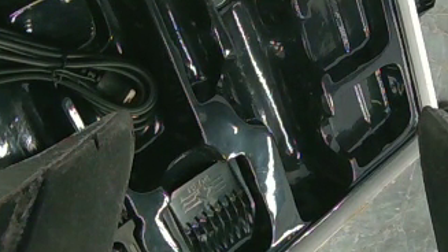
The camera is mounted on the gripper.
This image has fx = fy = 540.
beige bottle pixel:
Not in this picture.
side offset from the jaws to the tray at x=314, y=15:
22 millimeters right.
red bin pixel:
Red bin not found.
